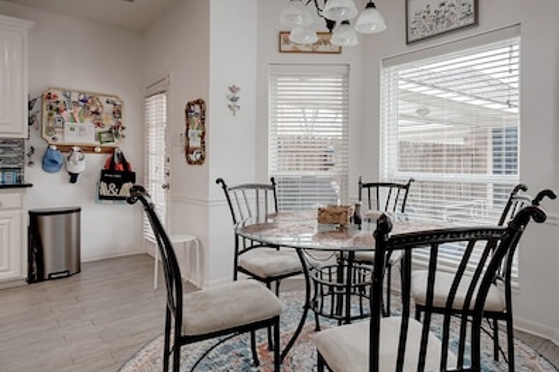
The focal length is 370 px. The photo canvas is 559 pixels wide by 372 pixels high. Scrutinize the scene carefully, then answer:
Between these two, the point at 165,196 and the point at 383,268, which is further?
the point at 165,196

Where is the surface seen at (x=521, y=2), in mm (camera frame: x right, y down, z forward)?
(1708, -1300, 2332)

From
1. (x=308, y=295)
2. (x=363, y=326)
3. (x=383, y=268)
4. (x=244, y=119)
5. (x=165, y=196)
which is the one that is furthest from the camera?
(x=165, y=196)

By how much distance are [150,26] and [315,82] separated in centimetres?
239

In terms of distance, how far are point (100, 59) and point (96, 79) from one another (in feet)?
0.82

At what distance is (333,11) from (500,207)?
1919 mm

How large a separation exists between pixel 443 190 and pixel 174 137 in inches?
111

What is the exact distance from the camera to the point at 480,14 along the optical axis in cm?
257

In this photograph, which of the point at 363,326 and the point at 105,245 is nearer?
the point at 363,326

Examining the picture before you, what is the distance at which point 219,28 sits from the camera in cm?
347

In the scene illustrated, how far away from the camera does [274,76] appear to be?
374cm

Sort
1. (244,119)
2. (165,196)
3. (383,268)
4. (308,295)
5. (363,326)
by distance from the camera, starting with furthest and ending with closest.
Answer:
(165,196) > (244,119) > (308,295) > (363,326) > (383,268)

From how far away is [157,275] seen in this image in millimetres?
4001

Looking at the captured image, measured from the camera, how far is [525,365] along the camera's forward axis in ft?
6.64

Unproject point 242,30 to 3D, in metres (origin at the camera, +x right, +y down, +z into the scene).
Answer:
(-0.34, -1.53, 3.61)

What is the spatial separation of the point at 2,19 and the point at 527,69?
463 cm

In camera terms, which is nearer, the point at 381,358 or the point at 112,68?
the point at 381,358

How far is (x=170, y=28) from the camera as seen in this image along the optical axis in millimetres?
4223

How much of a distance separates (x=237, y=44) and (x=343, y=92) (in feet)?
3.71

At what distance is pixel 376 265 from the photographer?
3.55 ft

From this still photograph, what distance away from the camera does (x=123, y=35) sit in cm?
486

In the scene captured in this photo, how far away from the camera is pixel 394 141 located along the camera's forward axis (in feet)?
11.0

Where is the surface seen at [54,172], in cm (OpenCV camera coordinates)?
(-247, -17, 453)
